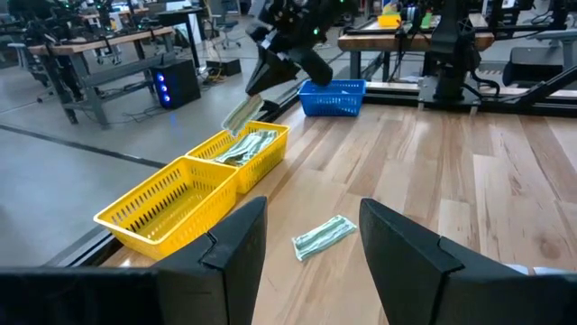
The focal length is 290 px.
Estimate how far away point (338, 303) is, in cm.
28.4
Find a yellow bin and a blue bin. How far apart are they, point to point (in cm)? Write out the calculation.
Yellow bin: pixel (178, 203), depth ≈ 44.2 cm
Blue bin: pixel (335, 99), depth ≈ 66.8 cm
Offset across the image ≈ 34.3 cm
Depth offset = 66.8 - 44.2 = 22.6 cm
Distance = sqrt(offset across the image^2 + depth offset^2) = sqrt(34.3^2 + 22.6^2) = 41.1 cm
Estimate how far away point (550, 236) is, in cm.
33.3
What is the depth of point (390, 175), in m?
0.47
